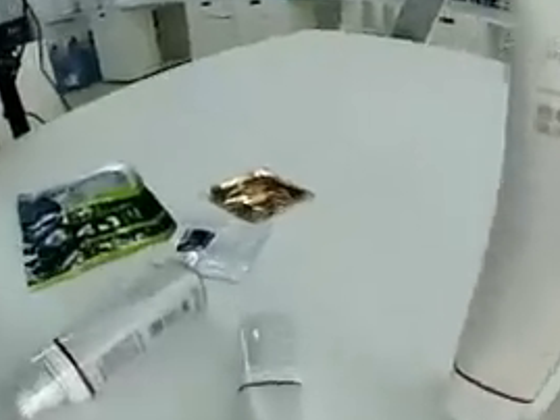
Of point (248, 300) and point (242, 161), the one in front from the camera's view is point (248, 300).
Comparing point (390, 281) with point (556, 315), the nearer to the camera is point (556, 315).
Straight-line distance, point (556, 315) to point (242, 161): twelve inches.
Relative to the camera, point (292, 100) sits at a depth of twenty-two inches.
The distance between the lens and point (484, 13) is eighty-four inches.
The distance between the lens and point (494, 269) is five inches.
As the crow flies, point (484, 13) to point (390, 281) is ninety-eight inches.
